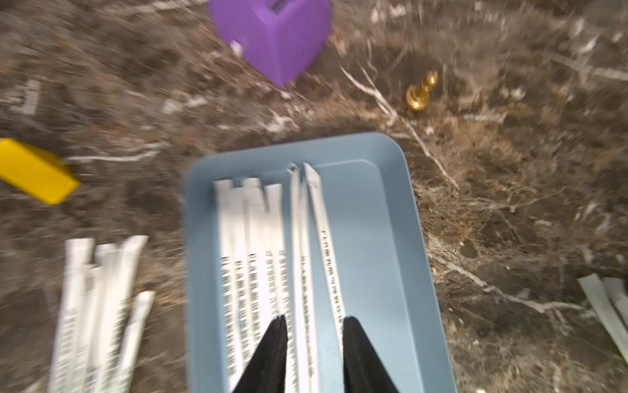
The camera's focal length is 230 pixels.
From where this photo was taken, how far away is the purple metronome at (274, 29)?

The depth is 7.7in.

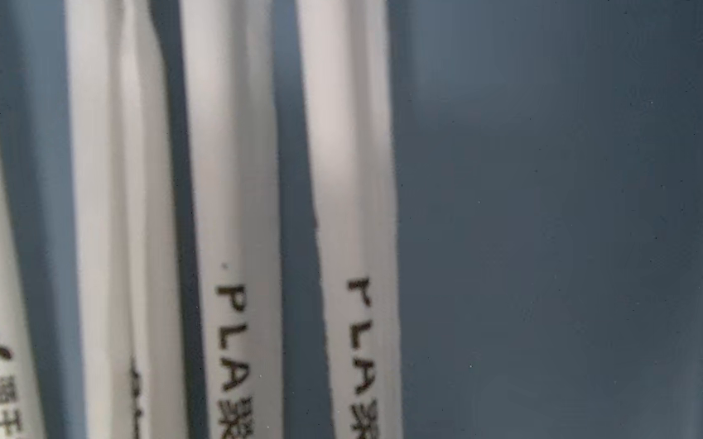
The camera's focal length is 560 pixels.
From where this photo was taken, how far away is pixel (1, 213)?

The depth is 3.2in.

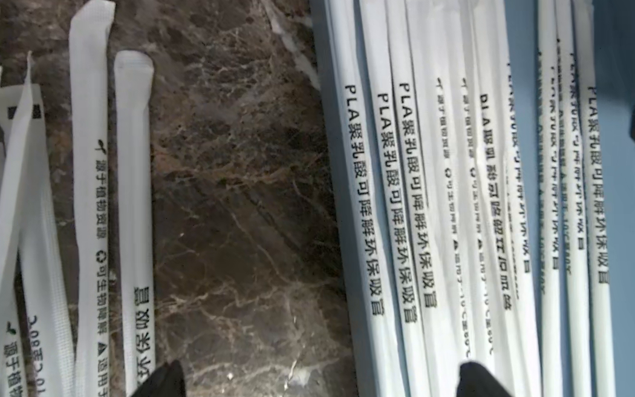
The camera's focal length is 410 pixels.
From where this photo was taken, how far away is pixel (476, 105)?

The depth is 7.0in.

